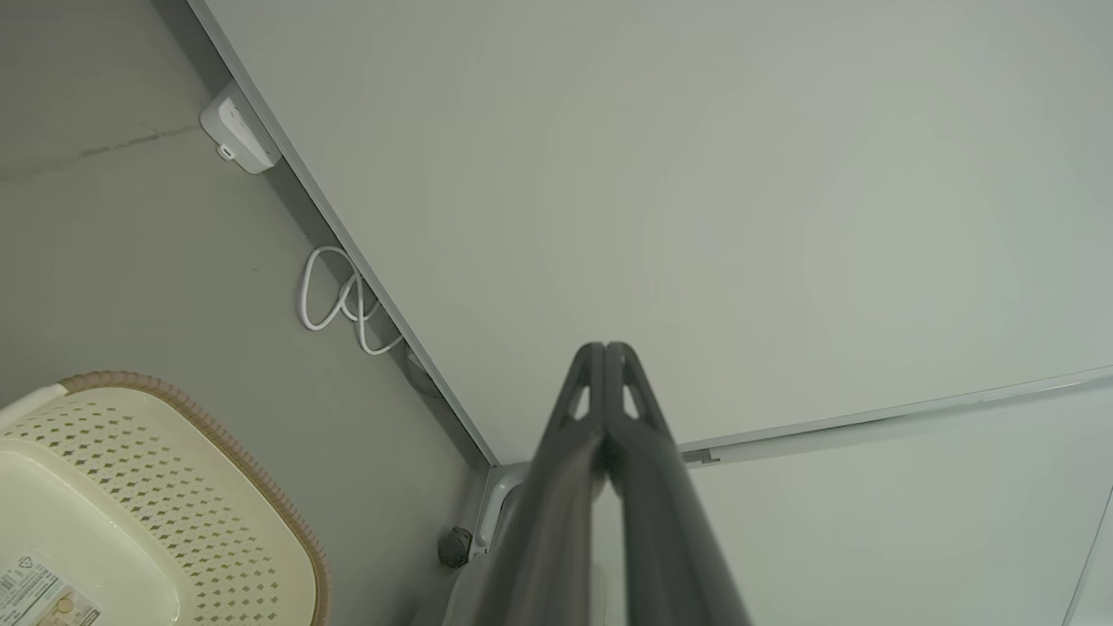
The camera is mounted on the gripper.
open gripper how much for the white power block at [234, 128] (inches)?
About 2.3in across.

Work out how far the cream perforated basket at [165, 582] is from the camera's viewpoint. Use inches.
About 16.3in from the camera.

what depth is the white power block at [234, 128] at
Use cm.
Depth: 58.8cm.

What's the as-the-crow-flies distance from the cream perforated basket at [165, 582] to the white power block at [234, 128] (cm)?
Roughly 52.8cm.

